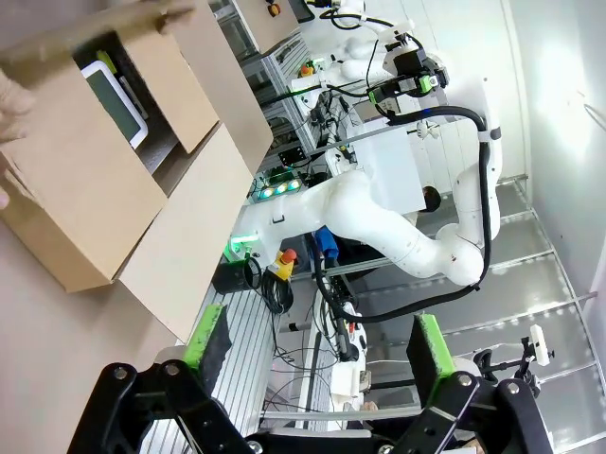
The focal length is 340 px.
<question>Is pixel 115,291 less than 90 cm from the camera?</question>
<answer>yes</answer>
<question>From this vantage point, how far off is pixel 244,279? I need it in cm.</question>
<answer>The camera is 63 cm from pixel 244,279.</answer>
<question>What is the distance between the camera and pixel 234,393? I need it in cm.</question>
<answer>About 54 cm.</answer>
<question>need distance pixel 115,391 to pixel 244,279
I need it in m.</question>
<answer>Best guess: 0.56 m.</answer>
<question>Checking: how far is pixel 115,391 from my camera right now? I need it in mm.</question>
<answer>Around 82 mm.</answer>
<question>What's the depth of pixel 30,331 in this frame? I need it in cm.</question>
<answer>Maybe 26 cm.</answer>
